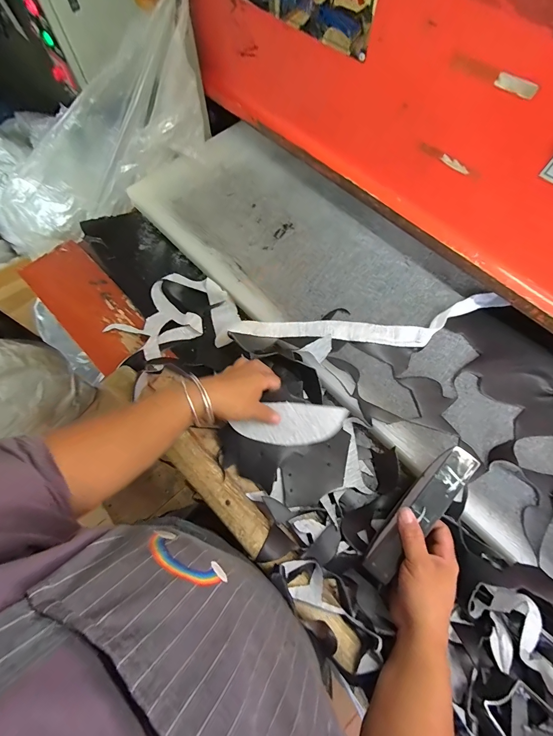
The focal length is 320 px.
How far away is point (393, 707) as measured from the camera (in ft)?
1.00

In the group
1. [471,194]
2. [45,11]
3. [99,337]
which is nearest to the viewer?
[471,194]

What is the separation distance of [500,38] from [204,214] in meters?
0.46

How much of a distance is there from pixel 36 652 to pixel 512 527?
0.50 meters

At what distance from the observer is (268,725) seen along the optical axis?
0.18 metres

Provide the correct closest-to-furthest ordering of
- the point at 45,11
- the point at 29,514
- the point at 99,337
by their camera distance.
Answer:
1. the point at 29,514
2. the point at 99,337
3. the point at 45,11

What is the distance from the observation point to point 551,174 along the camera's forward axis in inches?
14.26

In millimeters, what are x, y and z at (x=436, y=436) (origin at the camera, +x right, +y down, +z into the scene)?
(225, 97, 456)

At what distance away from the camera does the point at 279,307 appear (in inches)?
21.06

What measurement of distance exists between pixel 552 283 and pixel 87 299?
2.289 ft

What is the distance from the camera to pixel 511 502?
423 mm

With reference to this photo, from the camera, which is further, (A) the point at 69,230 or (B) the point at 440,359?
(A) the point at 69,230

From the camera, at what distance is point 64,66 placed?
88.8 centimetres

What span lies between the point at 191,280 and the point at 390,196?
36.2 centimetres

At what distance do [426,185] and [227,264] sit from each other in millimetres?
328

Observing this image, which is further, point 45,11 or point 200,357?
point 45,11

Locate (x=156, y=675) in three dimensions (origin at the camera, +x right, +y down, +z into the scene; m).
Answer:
(-0.058, 0.148, 0.156)

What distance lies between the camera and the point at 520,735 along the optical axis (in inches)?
12.79

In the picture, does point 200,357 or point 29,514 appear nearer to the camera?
point 29,514

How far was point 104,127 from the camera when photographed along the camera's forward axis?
0.66 metres

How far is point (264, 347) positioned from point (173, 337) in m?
0.15

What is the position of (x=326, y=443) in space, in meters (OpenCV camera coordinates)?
(0.074, 0.111, 0.475)

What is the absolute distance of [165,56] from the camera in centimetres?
56.6
